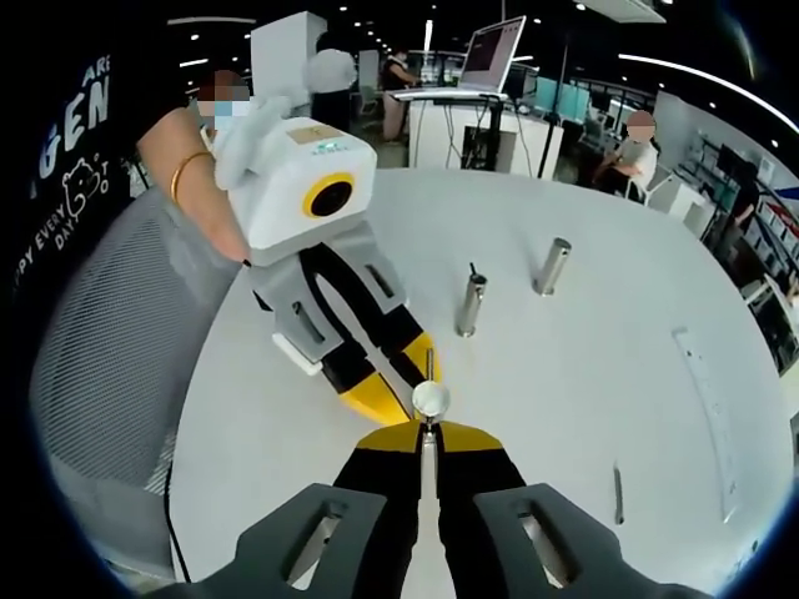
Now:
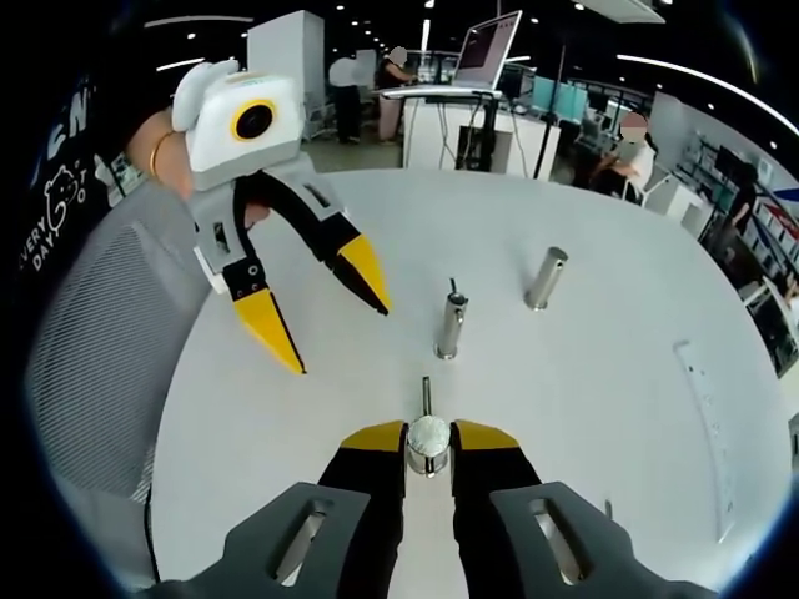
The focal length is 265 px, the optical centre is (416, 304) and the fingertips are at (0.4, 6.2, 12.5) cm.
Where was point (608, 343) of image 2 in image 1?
[610, 326]
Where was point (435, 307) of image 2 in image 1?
[452, 290]
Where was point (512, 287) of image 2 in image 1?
[521, 273]
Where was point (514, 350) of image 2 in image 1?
[525, 328]
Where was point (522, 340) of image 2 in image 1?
[531, 320]
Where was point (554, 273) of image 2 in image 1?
[559, 261]
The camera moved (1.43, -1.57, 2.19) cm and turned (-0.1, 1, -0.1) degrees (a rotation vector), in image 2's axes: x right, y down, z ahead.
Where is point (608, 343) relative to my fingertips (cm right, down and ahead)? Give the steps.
Same point in image 1: (610, 326)
Lens distortion: too large to triangulate
Depth by eye ≈ 21.9 cm
Right of the camera ≈ 19.9 cm
Down from the camera ≈ 4.1 cm
Offset = (right, down, depth) − fingertips = (19.9, 4.1, 21.9) − (0.4, 6.2, 12.5) = (19.5, -2.1, 9.4) cm
Between the fingers? no
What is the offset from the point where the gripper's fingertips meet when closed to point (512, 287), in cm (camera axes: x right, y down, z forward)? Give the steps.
Same point in image 1: (521, 273)
Lens distortion: too large to triangulate
Depth by eye ≈ 26.6 cm
Right of the camera ≈ 10.2 cm
Down from the camera ≈ -1.8 cm
Offset = (right, down, depth) − fingertips = (10.2, -1.8, 26.6) − (0.4, 6.2, 12.5) = (9.8, -8.0, 14.1) cm
Between the fingers? no
